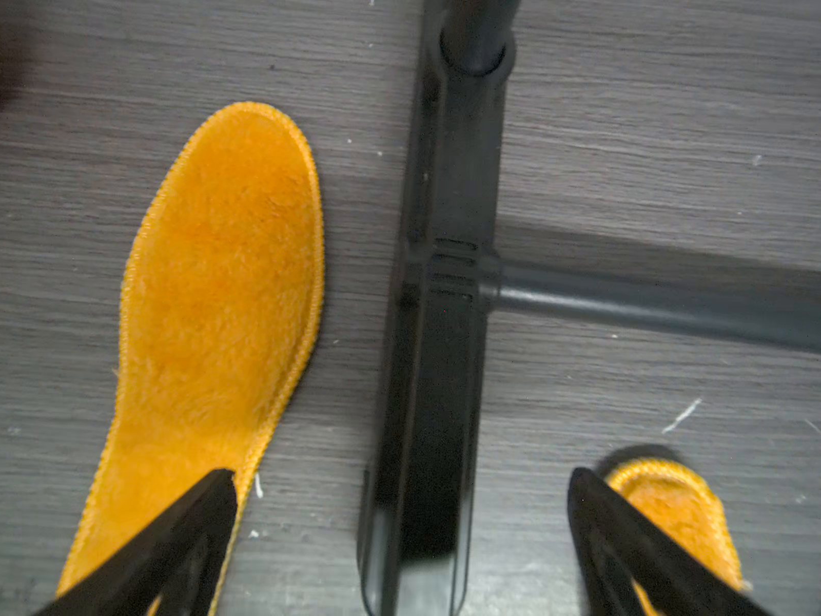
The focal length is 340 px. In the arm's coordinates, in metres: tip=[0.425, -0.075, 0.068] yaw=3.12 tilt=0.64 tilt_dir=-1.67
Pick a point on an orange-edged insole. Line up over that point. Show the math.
Orange-edged insole: at (224, 278)
Where the gripper would land: (389, 467)
Gap right in the image ≈ -0.067 m
Gap up in the image ≈ 0.065 m
Image right, in the arm's axes = (cos(yaw), sin(yaw)) = (cos(3.12), sin(3.12)) = (-1.000, 0.022)
Image up, in the arm's axes = (-sin(yaw), cos(yaw)) = (-0.022, -1.000)
Move = gap right × image right + gap up × image up = -0.067 × (-1.000, 0.022) + 0.065 × (-0.022, -1.000) = (0.066, -0.066) m
Goal = tip + move = (0.425, -0.075) + (0.066, -0.066) = (0.491, -0.141) m
Distance to move = √(0.066² + (-0.066)²) = 0.093 m
Lined up before the move (within 0.02 m)? 0.093 ≥ 0.02, so no
